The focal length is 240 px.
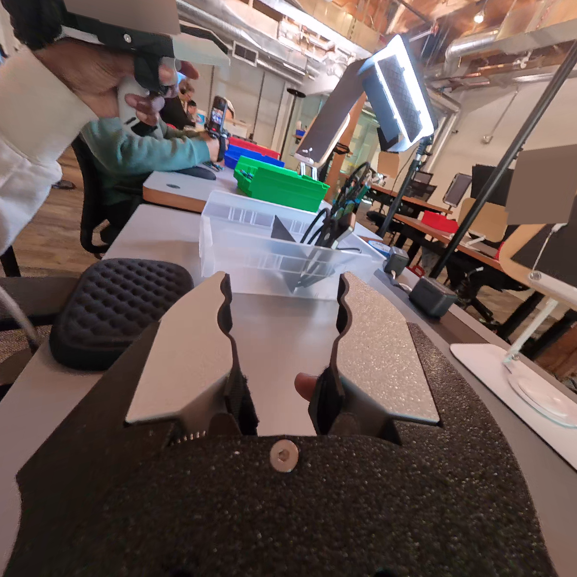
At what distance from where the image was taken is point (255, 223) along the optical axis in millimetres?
520

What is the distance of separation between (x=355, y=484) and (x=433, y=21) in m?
5.290

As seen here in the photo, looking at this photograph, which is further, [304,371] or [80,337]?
[304,371]

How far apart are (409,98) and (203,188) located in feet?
2.163

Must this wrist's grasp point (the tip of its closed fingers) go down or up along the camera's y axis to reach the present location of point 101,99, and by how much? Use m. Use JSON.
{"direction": "up", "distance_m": 0.197}

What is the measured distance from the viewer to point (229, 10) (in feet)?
15.080

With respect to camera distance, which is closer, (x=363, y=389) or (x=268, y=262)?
(x=363, y=389)

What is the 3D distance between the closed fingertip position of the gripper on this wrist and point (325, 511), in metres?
0.113

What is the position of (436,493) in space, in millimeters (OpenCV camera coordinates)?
(28, 38, 45)

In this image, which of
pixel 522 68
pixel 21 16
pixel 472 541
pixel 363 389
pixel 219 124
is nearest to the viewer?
pixel 472 541

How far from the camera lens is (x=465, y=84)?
4.231 metres

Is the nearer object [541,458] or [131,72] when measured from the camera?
[131,72]

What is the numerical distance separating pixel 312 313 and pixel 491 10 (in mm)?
5365

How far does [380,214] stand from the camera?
10.323ft

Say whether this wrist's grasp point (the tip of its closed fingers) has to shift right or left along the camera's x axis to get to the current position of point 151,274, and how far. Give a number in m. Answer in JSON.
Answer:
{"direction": "left", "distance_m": 0.178}

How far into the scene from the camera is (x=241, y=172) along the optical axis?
0.813 meters

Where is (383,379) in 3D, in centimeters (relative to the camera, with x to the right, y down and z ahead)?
(2.8, 2.6, 7.1)

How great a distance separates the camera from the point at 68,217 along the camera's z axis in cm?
187.3

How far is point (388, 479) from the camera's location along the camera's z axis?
47 millimetres

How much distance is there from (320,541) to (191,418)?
3.9 cm

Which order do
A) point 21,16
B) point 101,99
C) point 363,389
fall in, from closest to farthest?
point 363,389
point 21,16
point 101,99

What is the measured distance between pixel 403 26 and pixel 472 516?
19.797 ft

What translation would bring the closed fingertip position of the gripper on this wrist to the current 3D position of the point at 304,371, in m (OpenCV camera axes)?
(0.021, 0.106, 0.139)

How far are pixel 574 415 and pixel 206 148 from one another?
1058 millimetres

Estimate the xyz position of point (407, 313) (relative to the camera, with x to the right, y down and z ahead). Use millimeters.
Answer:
(242, 51, 494)

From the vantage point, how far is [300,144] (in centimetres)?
123.9

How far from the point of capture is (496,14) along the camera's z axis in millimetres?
3220
